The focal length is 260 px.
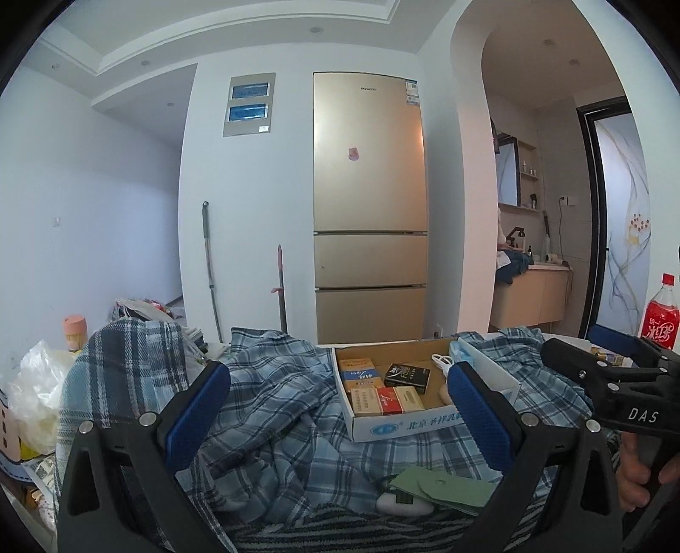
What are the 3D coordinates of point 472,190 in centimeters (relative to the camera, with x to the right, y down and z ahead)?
(72.2, -52.3, 121.9)

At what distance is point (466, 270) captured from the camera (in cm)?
130.5

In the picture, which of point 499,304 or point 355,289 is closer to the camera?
point 355,289

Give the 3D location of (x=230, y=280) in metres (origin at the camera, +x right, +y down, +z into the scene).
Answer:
(-0.727, -0.039, 1.629)

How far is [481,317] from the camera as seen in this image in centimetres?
137.7

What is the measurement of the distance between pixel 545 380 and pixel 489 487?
0.286 meters

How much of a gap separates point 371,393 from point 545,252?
2141 mm

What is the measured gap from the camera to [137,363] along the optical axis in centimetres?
10.9

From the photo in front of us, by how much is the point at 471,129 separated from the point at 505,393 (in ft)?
4.750

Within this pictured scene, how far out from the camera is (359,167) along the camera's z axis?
1.076m

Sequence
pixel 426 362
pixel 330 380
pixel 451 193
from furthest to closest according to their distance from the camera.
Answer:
pixel 451 193 → pixel 426 362 → pixel 330 380

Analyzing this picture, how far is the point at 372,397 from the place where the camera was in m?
0.310

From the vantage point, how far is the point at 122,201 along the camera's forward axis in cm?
207.0

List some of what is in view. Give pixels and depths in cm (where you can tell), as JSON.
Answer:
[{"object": "blue plaid shirt", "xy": [276, 408], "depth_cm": 28.8}, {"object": "red drink bottle", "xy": [661, 319]}, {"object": "gold fridge", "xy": [370, 204], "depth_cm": 111.4}]

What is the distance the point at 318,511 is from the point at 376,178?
1167mm

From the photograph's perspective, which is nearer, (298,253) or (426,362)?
(426,362)

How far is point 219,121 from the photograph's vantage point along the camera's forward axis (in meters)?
1.392

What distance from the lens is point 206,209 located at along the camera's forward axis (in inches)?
59.40
